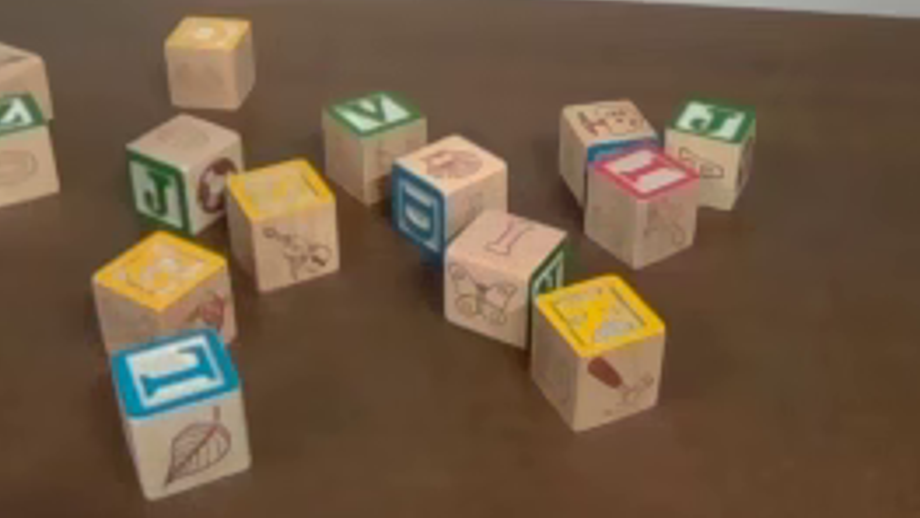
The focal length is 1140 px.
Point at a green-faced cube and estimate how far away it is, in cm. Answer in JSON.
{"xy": [715, 131], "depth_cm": 43.8}
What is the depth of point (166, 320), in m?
0.337
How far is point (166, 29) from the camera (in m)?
0.572
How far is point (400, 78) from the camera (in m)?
0.535
